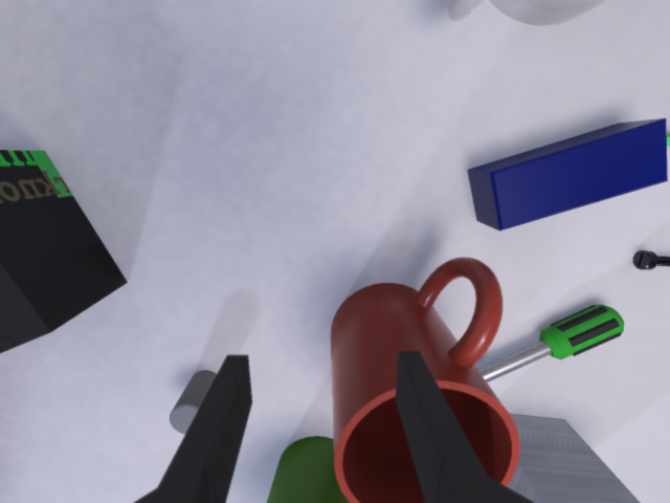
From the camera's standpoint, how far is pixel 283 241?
198 millimetres

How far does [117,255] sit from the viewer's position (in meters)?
0.197

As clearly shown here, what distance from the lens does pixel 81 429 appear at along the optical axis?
230mm

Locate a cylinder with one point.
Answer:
(191,400)

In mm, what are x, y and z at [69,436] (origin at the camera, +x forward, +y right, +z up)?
(231, -180, -126)

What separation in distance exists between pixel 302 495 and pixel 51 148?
23.2 centimetres

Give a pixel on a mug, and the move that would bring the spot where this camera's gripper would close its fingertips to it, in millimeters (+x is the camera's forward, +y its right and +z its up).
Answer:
(373, 380), offset (22, 18, -9)

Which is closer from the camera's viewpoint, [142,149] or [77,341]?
[142,149]

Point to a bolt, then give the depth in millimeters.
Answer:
(649, 260), 196 millimeters

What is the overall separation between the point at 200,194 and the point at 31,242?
0.251 feet

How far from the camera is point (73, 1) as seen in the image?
163 mm

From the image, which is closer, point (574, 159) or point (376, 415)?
point (574, 159)

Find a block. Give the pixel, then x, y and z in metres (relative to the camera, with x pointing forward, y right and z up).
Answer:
(570,173), at (0.162, 0.112, 0.037)

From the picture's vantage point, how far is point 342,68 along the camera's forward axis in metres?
0.174

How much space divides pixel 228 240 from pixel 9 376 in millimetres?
171

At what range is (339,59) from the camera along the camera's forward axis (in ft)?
0.566

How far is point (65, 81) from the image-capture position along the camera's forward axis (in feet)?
0.564

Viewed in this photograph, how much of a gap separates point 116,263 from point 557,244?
26.1 cm

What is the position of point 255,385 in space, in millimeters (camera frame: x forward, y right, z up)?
(224, -52, -88)

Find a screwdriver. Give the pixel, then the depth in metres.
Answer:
(562, 340), 0.201 metres

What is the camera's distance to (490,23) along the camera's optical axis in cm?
17.0

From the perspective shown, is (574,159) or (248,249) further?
(248,249)
